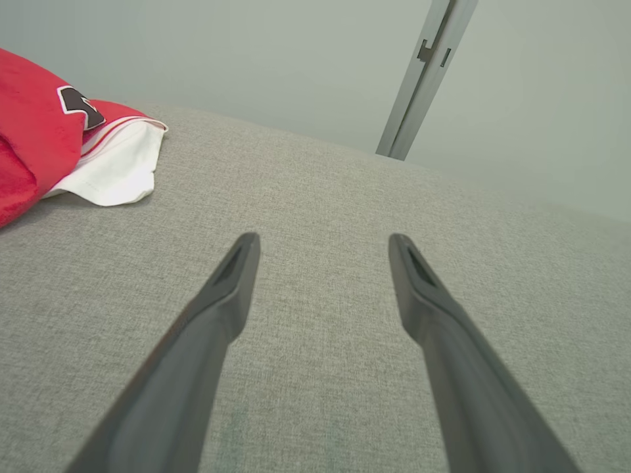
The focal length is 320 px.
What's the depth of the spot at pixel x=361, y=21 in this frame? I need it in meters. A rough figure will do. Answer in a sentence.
Seen from the camera, the spot at pixel x=361, y=21 lies at a depth of 0.58 meters.
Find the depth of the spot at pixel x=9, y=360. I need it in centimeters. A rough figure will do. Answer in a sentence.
From the lens, the spot at pixel x=9, y=360 is about 15 centimeters away.
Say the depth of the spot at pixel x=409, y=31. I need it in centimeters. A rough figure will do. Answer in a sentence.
Relative to the camera, the spot at pixel x=409, y=31 sits at a depth of 59 centimeters.
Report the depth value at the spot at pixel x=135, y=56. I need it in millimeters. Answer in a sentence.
The camera is separated from the spot at pixel x=135, y=56 by 617 millimeters.
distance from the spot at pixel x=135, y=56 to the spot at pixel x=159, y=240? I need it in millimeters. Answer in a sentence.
The estimated distance from the spot at pixel x=159, y=240 to the spot at pixel x=135, y=56 is 598 millimeters.
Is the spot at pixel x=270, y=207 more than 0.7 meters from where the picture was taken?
No
